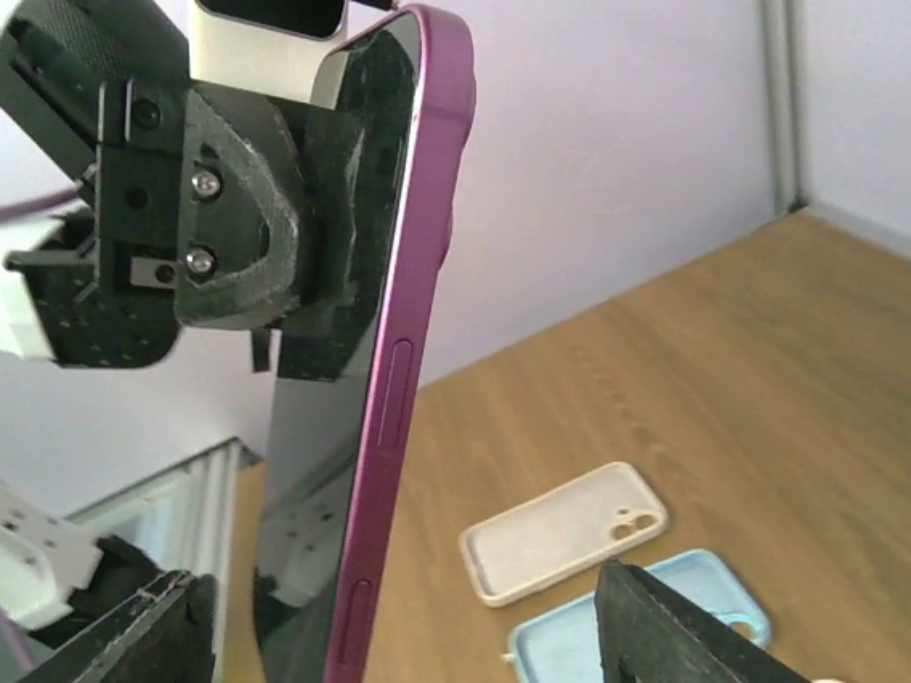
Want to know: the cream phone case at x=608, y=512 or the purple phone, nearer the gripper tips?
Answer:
the purple phone
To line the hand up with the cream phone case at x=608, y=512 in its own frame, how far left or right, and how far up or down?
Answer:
6.3 inches to the right; 9.0 inches down
